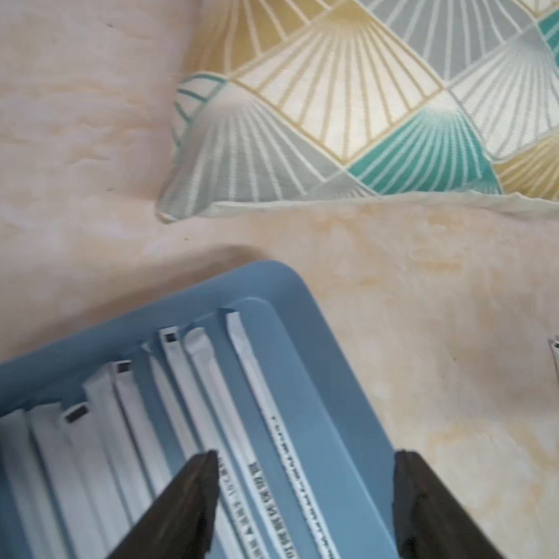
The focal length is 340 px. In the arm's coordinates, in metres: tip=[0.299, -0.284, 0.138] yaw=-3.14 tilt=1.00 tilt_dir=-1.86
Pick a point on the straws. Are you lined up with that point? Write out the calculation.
Straws: at (105, 425)
Going straight down, the gripper lands at: (213, 467)
Offset right in the picture ≈ -0.059 m
Offset up in the picture ≈ 0.019 m
Picture right, in the arm's axes = (cos(yaw), sin(yaw)) = (cos(-3.14), sin(-3.14)) = (-1.000, -0.002)
Picture up, in the arm's axes = (-sin(yaw), cos(yaw)) = (0.002, -1.000)
Move = offset right · picture right + offset up · picture up = -0.059 · (-1.000, -0.002) + 0.019 · (0.002, -1.000) = (0.059, -0.019) m
Target = tip + move = (0.299, -0.284) + (0.059, -0.019) = (0.358, -0.303) m
Distance to move = √(0.059² + (-0.019)²) = 0.062 m
Lined up (within 0.02 m)? 0.062 ≥ 0.02, so no
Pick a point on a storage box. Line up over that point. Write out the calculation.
Storage box: at (108, 329)
Going straight down, the gripper lands at: (213, 467)
Offset right in the picture ≈ -0.065 m
Offset up in the picture ≈ 0.058 m
Picture right, in the arm's axes = (cos(yaw), sin(yaw)) = (cos(-3.14), sin(-3.14)) = (-1.000, -0.002)
Picture up, in the arm's axes = (-sin(yaw), cos(yaw)) = (0.002, -1.000)
Move = offset right · picture right + offset up · picture up = -0.065 · (-1.000, -0.002) + 0.058 · (0.002, -1.000) = (0.065, -0.058) m
Target = tip + move = (0.299, -0.284) + (0.065, -0.058) = (0.364, -0.342) m
Distance to move = √(0.065² + (-0.058)²) = 0.087 m
Lined up to begin with (within 0.02 m)? 0.087 ≥ 0.02, so no
